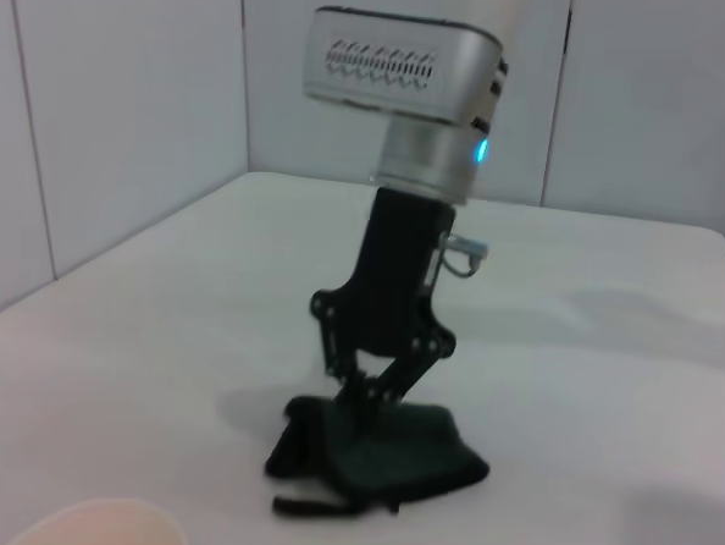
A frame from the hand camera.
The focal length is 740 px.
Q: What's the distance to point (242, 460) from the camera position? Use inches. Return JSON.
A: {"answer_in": 17.8}
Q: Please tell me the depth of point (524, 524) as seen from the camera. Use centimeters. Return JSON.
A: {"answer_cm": 41.3}
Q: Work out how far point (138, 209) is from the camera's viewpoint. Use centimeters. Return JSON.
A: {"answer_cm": 77.3}
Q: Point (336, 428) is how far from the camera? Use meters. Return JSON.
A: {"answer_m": 0.429}
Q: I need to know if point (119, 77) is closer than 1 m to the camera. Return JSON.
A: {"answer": true}
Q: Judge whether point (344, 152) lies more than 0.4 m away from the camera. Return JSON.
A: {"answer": true}
